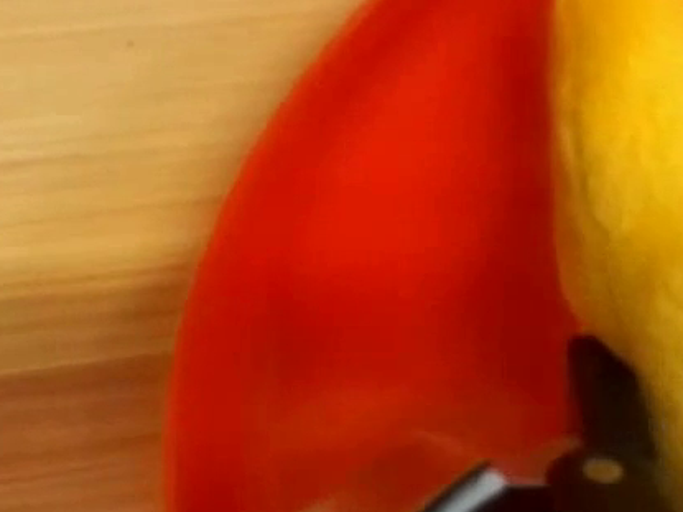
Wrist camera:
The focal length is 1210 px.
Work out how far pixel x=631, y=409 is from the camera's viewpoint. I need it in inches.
Around 5.6 in.
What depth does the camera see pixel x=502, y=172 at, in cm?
About 17.9 cm.
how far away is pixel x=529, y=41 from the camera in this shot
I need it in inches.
I'd estimate 6.9 in.
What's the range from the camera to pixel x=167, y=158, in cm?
Pixel x=167, y=158 sits about 17.8 cm away.
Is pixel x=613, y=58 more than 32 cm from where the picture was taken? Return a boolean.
False
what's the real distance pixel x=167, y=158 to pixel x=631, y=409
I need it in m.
That's roughly 0.076 m.
